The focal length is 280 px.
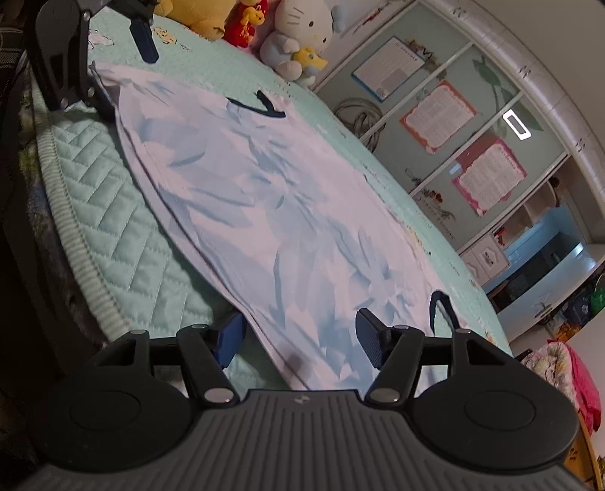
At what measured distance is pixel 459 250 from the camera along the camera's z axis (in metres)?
2.278

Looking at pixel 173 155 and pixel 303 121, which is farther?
pixel 303 121

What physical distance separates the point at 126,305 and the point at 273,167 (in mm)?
280

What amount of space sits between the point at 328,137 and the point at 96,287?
863mm

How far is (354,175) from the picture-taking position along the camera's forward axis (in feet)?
2.300

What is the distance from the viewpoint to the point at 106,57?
0.219m

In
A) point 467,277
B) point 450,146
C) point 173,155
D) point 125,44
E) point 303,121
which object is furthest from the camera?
point 450,146

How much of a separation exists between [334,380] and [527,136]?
2.772 m

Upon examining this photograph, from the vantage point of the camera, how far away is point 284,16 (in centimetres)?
105.2

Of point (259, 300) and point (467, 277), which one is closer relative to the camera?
point (259, 300)

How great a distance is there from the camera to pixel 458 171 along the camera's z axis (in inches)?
84.85

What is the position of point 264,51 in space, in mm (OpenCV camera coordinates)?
(-213, -1035, 1214)

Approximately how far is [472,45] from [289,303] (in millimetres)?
2951

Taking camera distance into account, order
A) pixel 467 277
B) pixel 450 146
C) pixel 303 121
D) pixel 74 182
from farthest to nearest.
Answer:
1. pixel 450 146
2. pixel 467 277
3. pixel 303 121
4. pixel 74 182

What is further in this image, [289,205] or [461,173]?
[461,173]

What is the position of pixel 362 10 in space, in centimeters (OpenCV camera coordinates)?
(48.0, -198.5, 169.0)

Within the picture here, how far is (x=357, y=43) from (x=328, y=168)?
2.451 metres

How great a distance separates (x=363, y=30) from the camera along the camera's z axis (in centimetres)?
197.9

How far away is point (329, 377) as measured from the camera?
170 mm

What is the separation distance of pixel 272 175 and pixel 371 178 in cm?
62.2

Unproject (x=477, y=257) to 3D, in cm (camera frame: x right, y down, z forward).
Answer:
(156.8, 8.4, 221.9)

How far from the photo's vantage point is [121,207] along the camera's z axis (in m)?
0.138

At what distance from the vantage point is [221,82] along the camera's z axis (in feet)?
1.503
